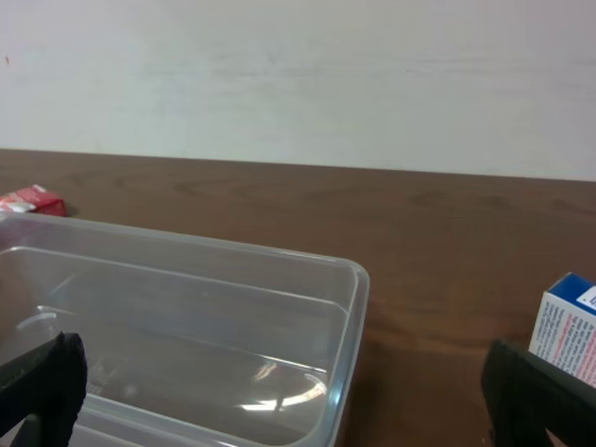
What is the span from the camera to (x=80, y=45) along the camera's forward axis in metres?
0.603

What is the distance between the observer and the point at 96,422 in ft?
0.575

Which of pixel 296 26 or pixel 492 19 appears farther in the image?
pixel 296 26

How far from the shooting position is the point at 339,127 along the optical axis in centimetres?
57.6

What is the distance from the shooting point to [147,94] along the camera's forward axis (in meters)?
0.624

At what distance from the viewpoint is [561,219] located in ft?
1.539

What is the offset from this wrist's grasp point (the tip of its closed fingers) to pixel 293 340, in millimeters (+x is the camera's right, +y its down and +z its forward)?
(0, 52, 203)

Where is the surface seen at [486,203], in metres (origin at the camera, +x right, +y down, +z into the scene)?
(0.234, -0.025, 0.509)

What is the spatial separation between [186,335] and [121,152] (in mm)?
481

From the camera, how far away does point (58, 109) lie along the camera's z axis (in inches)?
26.51

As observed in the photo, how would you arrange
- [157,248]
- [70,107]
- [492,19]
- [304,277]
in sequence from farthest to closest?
[70,107], [492,19], [157,248], [304,277]

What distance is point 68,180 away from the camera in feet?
2.016

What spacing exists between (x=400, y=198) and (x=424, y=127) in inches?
4.12

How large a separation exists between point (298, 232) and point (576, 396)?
0.397 metres

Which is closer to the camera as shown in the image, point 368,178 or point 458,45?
point 458,45

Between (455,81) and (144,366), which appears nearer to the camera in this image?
(144,366)

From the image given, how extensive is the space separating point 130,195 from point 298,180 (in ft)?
0.786

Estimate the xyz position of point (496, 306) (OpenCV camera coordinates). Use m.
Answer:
(0.170, 0.071, 0.352)

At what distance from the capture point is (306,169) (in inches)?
24.35

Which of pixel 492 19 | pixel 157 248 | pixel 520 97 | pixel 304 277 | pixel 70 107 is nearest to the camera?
pixel 304 277

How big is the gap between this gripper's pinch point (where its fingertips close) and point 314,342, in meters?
0.204

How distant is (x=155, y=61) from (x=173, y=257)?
1.395ft

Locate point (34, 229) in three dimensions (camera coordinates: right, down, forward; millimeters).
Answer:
(-214, 5, 317)

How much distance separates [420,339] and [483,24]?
1.219 ft

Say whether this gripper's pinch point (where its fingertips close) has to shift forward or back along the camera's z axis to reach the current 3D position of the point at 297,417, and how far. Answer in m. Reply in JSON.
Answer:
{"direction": "forward", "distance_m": 0.171}

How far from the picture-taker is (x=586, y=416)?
66mm

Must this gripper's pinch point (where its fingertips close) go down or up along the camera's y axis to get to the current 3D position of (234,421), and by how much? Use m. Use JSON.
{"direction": "down", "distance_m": 0.096}
